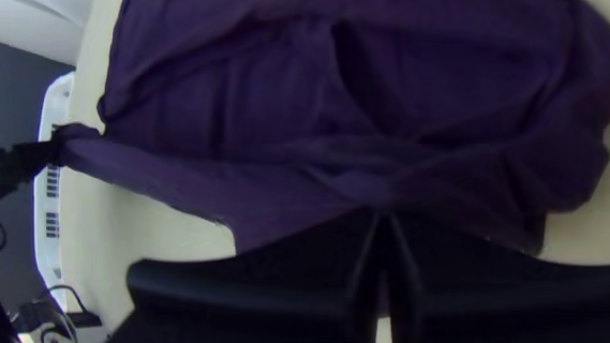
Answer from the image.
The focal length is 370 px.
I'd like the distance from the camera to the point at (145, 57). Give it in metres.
roughly 0.355 metres
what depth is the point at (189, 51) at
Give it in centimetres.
roughly 30.1 centimetres
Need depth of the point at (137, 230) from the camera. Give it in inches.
roughly 15.4 inches
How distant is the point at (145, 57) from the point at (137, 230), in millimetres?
roughly 189 millimetres
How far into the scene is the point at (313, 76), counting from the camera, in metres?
roughly 0.223 metres
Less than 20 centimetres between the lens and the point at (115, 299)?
no
